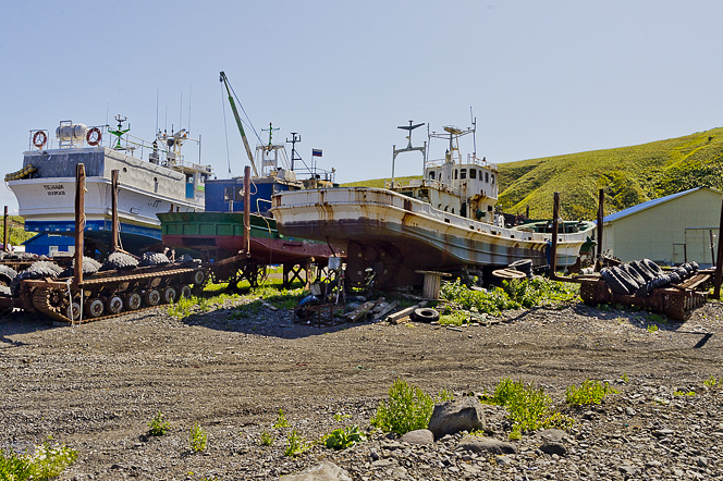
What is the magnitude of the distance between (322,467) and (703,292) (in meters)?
16.1

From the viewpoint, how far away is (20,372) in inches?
352

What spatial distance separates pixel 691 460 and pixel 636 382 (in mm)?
3267

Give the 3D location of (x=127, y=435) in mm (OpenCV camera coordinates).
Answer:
(-2671, 2227, 6324)

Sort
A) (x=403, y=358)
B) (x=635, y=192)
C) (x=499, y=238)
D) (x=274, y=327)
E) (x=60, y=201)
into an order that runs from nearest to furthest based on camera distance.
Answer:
(x=403, y=358), (x=274, y=327), (x=499, y=238), (x=60, y=201), (x=635, y=192)

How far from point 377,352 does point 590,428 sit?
5054mm

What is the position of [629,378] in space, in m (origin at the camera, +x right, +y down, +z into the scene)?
(4.05, 2.07, 8.52)

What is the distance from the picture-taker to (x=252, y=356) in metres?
10.2

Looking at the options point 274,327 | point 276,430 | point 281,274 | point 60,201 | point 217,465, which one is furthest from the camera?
point 281,274

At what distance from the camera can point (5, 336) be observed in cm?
1187

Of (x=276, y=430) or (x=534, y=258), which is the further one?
(x=534, y=258)

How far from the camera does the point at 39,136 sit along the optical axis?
25951 millimetres

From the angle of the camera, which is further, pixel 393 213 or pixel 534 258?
pixel 534 258

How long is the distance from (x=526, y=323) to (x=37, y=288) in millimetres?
11770

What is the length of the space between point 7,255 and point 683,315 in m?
22.9

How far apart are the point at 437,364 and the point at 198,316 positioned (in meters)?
7.37

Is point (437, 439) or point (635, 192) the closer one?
point (437, 439)

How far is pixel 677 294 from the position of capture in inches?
541

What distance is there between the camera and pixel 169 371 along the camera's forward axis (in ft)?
29.7

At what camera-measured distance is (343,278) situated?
1604 centimetres

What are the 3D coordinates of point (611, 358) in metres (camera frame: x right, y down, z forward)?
(4.45, 2.10, 10.05)

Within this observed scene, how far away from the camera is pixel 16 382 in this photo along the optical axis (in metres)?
8.41

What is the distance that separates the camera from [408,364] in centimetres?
961
